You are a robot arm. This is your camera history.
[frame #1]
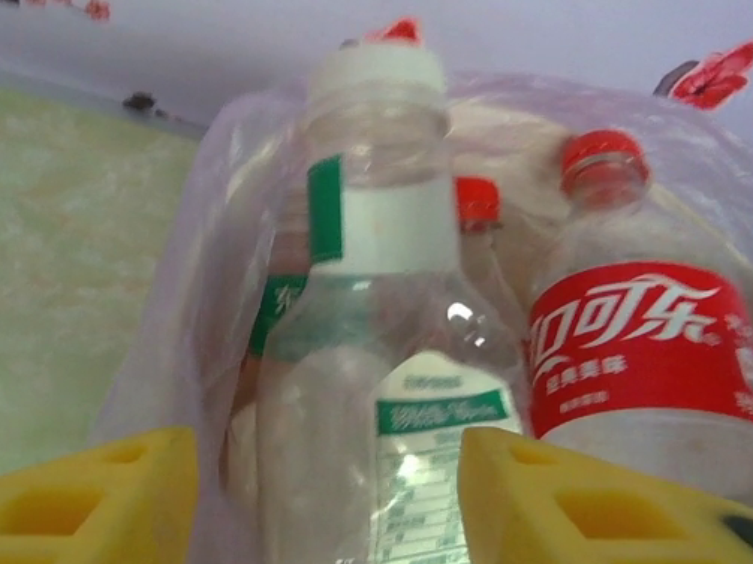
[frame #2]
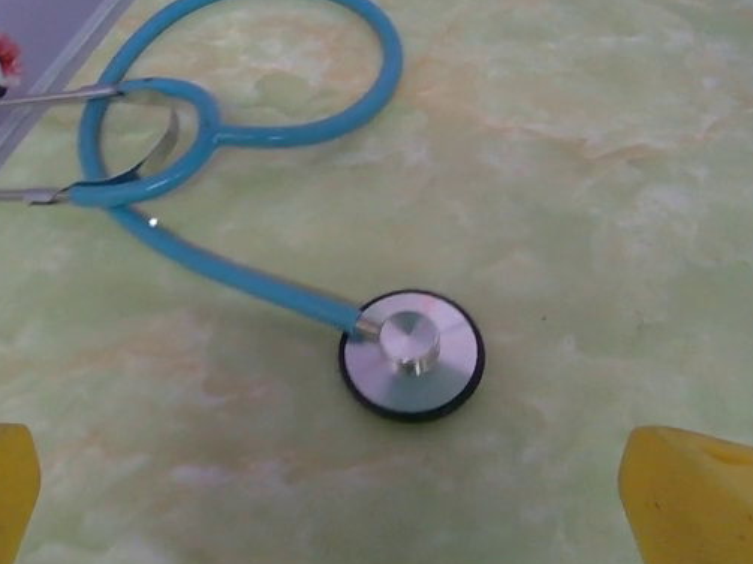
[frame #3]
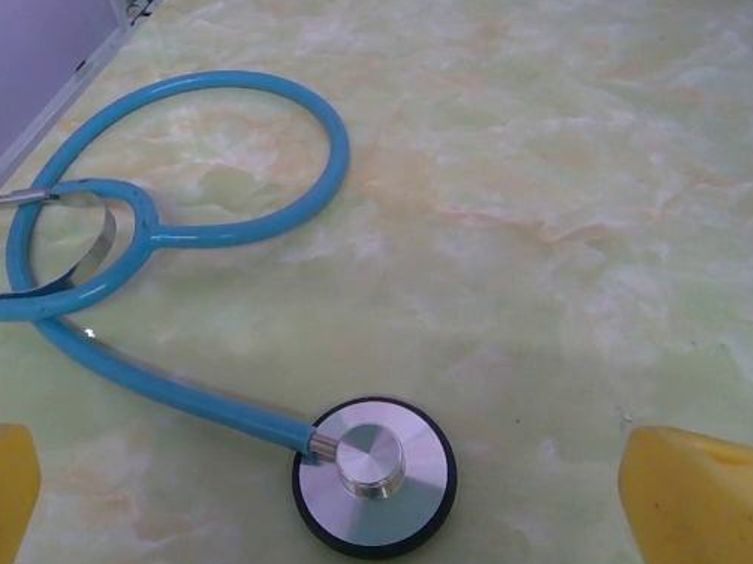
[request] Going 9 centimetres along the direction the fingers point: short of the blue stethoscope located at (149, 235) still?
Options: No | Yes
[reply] Yes
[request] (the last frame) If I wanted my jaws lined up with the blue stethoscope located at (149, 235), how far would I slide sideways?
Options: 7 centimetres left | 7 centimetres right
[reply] 7 centimetres left
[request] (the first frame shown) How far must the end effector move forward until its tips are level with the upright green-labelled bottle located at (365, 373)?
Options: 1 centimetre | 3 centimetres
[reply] 3 centimetres
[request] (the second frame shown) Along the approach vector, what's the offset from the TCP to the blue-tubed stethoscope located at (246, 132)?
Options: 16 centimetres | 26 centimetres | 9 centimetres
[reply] 16 centimetres
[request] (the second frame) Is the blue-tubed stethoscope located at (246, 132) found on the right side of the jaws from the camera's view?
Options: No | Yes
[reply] No
